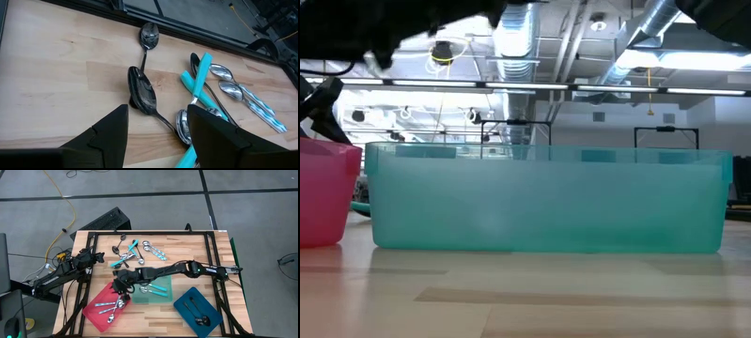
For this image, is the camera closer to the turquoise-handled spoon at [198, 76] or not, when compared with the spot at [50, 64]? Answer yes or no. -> no
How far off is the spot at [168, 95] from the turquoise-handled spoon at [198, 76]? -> 0.072 meters
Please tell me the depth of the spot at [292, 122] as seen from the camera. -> 0.491 meters
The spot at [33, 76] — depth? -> 0.183 meters
